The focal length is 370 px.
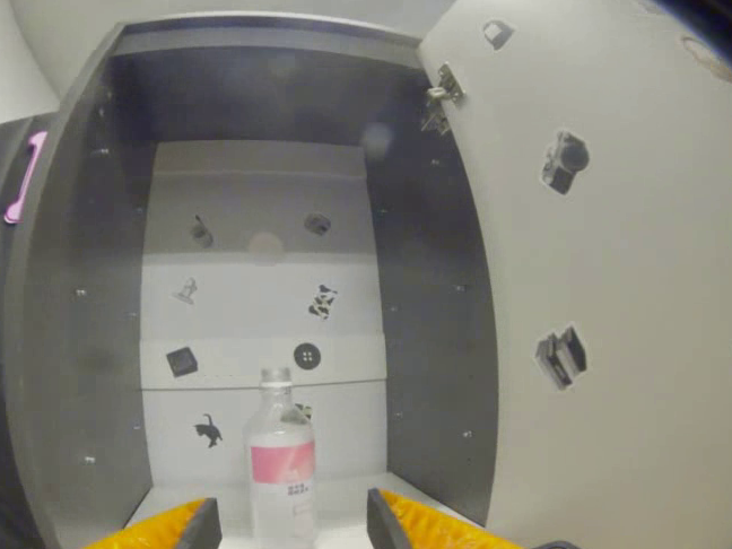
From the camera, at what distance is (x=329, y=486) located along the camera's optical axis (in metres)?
0.442

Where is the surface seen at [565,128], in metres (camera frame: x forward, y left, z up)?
(0.214, -0.150, 0.123)

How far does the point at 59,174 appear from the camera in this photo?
7.77 inches

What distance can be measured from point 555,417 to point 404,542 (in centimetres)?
18.6

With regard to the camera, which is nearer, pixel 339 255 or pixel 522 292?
pixel 522 292

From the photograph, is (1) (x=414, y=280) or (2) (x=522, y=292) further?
(1) (x=414, y=280)

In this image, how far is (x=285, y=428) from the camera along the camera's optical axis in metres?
0.261

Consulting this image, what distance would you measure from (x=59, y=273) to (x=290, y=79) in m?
0.399

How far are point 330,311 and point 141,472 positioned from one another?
39.4 centimetres

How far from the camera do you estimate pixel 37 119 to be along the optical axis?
66.8cm

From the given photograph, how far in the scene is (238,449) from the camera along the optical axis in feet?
1.439

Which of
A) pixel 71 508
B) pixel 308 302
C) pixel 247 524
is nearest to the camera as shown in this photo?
pixel 71 508

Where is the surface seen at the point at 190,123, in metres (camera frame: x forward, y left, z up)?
(0.506, 0.274, 0.299)

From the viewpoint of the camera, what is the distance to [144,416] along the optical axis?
407mm

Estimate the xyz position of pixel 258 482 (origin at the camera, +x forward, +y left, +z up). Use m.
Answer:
(0.243, 0.083, -0.196)

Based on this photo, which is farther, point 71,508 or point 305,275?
point 305,275

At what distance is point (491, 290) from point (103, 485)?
42.8cm

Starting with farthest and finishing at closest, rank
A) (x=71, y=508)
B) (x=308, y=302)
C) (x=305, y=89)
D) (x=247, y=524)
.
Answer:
(x=308, y=302) → (x=305, y=89) → (x=247, y=524) → (x=71, y=508)

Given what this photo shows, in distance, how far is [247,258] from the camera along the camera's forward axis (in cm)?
53.9

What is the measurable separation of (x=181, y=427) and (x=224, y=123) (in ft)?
1.823

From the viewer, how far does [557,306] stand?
23.9cm

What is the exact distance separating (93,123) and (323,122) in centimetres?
38.3

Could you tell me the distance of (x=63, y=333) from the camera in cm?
20.7
